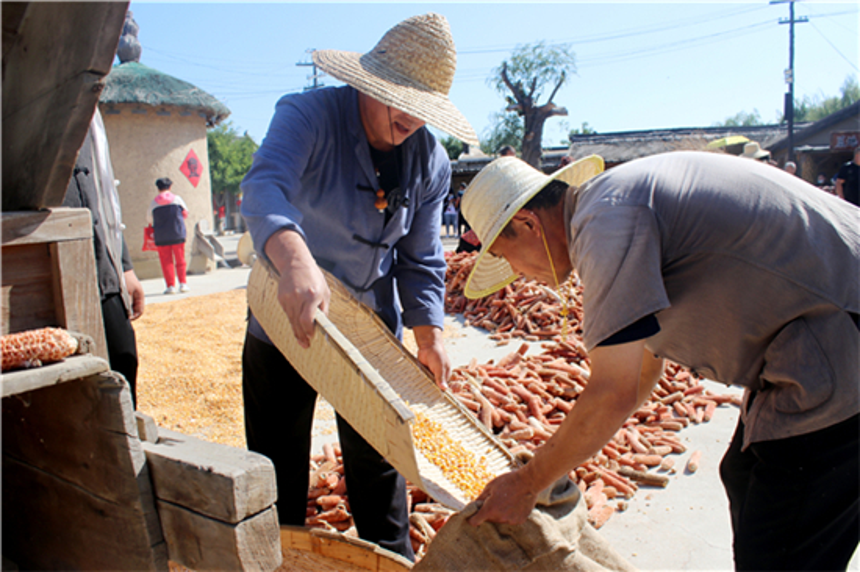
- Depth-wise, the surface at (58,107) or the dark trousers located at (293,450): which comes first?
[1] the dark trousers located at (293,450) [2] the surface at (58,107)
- 2
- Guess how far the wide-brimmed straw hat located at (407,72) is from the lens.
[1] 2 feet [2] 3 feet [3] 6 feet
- 3
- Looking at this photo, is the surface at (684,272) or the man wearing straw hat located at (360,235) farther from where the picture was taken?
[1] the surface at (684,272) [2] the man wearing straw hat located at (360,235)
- 2
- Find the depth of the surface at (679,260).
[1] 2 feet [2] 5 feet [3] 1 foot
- 2
